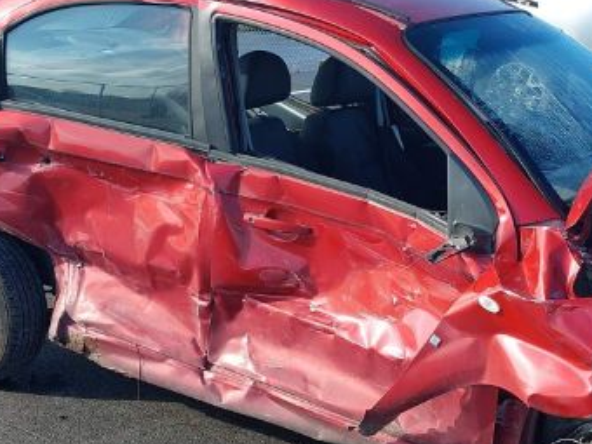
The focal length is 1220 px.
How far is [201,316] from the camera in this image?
4.40 m

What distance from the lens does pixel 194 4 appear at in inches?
176

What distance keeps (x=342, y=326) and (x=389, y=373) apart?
0.24 metres

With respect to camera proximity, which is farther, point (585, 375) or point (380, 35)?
point (380, 35)

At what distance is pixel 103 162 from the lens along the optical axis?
4565 millimetres

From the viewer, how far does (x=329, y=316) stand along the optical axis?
4.07 m

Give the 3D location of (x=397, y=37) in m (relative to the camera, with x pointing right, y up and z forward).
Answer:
(0.34, 0.62, 4.08)

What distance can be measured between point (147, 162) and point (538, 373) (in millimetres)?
1716

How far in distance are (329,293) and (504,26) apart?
1.35m

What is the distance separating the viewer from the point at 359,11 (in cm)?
421

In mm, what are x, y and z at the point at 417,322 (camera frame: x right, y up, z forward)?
(383, -320, 3829)

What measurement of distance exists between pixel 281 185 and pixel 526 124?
85 centimetres

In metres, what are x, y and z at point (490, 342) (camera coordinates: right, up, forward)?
(0.57, -0.35, 3.55)

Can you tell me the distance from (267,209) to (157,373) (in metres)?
0.84

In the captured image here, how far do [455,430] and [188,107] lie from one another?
4.95 ft

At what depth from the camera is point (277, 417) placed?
4257 mm

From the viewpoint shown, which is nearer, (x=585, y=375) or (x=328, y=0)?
(x=585, y=375)

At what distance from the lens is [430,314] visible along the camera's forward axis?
3792mm

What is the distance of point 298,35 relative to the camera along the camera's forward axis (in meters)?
4.23

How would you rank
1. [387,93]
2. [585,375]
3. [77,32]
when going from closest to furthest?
[585,375] < [387,93] < [77,32]

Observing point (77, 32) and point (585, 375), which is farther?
point (77, 32)

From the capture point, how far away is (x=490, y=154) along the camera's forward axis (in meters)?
3.78

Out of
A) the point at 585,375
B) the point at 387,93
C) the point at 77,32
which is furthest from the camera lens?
the point at 77,32
